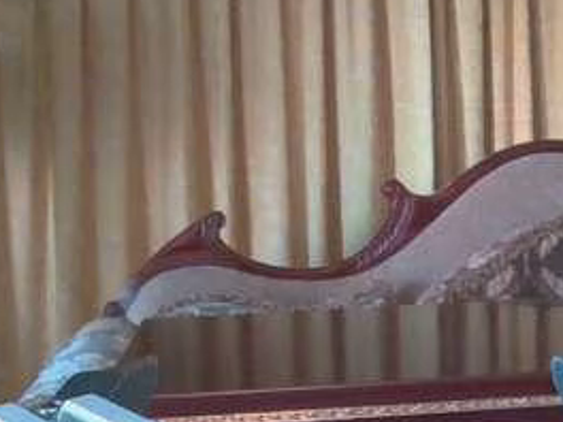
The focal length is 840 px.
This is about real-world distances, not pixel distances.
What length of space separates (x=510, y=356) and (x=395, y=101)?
2145mm

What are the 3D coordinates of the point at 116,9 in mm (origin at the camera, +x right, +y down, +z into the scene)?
(-596, -734, 3050)

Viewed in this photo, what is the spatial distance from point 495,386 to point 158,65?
2309 mm

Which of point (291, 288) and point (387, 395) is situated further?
point (291, 288)

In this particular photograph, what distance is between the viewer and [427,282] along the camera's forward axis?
250.6 centimetres

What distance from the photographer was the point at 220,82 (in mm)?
3088

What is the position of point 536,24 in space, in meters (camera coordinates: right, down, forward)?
(0.989, -0.725, 3.191)

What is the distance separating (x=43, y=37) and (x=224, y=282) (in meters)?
1.203

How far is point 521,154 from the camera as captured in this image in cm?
264.3

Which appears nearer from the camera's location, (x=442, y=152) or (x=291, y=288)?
(x=291, y=288)

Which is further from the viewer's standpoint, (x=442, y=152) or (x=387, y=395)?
(x=442, y=152)

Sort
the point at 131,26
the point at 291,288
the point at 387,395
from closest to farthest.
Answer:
the point at 387,395 → the point at 291,288 → the point at 131,26

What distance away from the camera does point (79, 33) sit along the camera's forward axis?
304.8cm

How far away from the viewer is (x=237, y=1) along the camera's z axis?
3.080 metres

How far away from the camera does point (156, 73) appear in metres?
3.075

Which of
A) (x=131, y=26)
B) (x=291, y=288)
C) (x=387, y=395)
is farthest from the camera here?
(x=131, y=26)

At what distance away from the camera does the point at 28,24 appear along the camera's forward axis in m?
3.034

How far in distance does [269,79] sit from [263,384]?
7.165 feet

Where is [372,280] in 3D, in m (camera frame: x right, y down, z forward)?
(0.277, 0.207, 2.544)

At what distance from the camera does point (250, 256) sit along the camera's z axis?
3.121 m

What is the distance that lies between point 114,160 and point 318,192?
29.86 inches

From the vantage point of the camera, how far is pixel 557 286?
2328 millimetres

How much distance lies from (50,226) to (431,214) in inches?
54.67
